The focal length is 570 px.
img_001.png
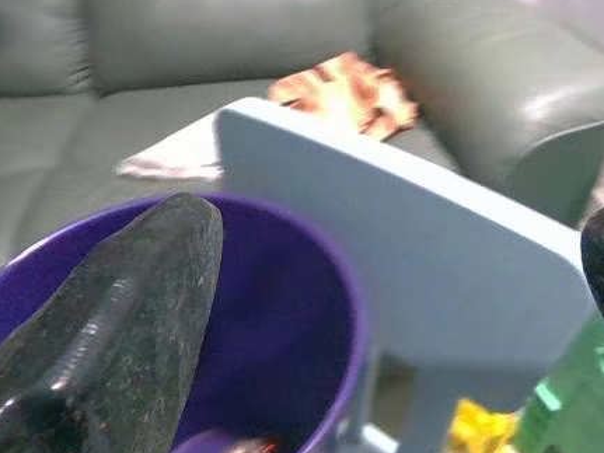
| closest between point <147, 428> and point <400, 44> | Point <147, 428>. |
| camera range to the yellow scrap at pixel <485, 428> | 35.7 inches. |
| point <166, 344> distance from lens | 3.1 inches. |
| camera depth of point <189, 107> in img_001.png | 37.5 inches. |
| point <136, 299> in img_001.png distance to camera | 2.7 inches. |
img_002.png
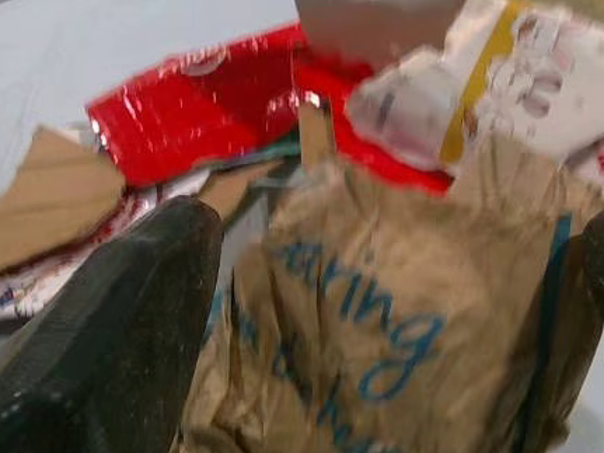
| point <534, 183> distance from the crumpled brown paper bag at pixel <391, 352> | 1.6 inches. |
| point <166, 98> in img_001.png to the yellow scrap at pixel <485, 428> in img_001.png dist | 30.0 inches. |
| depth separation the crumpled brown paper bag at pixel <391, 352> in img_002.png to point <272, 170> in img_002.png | 5.6 inches. |
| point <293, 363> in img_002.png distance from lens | 4.4 inches. |
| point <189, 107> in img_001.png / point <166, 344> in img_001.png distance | 36.0 inches. |
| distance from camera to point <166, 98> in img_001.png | 38.9 inches. |
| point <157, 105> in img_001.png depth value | 37.9 inches. |
